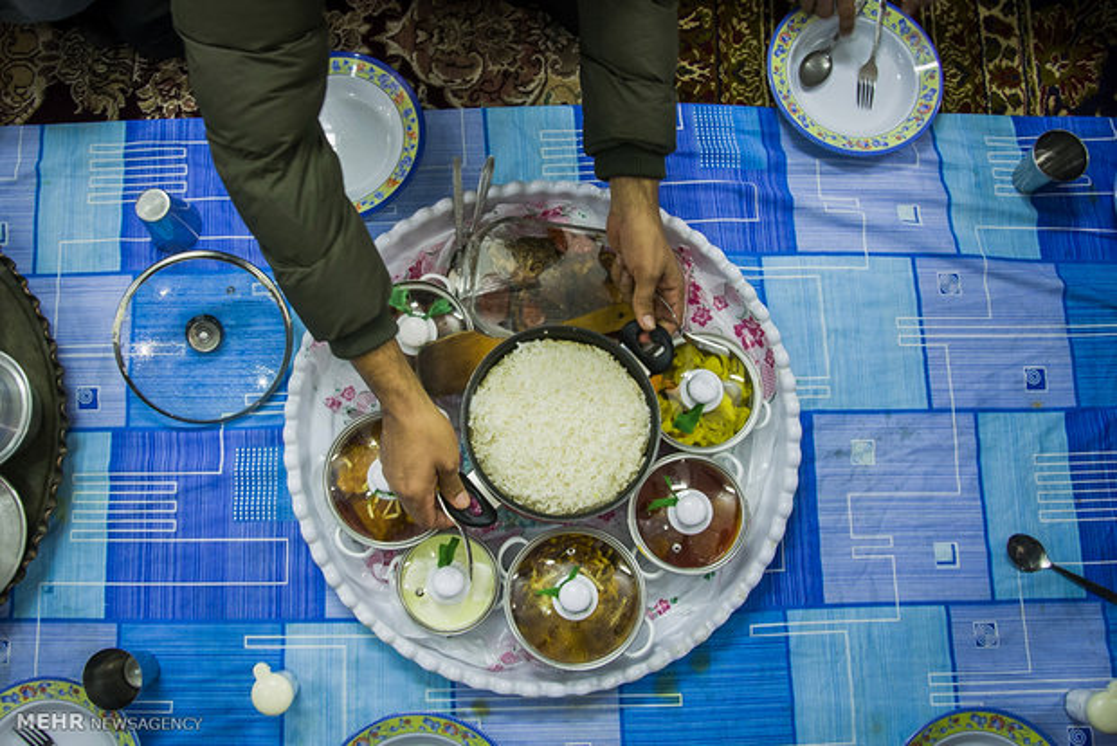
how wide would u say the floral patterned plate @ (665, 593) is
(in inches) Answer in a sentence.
Side to side, the width of the floral patterned plate @ (665, 593) is about 26.1 inches.
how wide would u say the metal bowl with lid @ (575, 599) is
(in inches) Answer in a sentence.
Side to side, the width of the metal bowl with lid @ (575, 599) is about 6.8 inches.
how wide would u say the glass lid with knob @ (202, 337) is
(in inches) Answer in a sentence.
Side to side, the width of the glass lid with knob @ (202, 337) is about 9.8 inches.
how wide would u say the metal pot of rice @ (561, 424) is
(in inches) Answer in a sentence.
Side to side, the width of the metal pot of rice @ (561, 424) is about 9.5 inches.
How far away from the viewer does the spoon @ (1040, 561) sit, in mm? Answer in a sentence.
The spoon @ (1040, 561) is at a depth of 1287 millimetres.
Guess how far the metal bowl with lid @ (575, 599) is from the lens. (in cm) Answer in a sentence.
The metal bowl with lid @ (575, 599) is at a depth of 110.8 centimetres.
